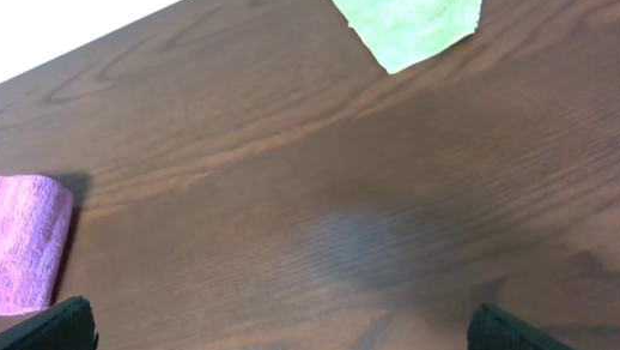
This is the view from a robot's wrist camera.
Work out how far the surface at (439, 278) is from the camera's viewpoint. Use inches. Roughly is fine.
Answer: 11 in.
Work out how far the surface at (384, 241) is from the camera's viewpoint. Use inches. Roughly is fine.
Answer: 12 in.
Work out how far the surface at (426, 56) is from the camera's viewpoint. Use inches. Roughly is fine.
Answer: 16 in.
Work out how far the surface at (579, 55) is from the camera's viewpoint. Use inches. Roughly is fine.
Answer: 14 in.
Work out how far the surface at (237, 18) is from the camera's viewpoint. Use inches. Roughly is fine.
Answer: 21 in.
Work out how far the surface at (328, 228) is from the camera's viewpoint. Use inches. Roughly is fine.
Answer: 13 in.
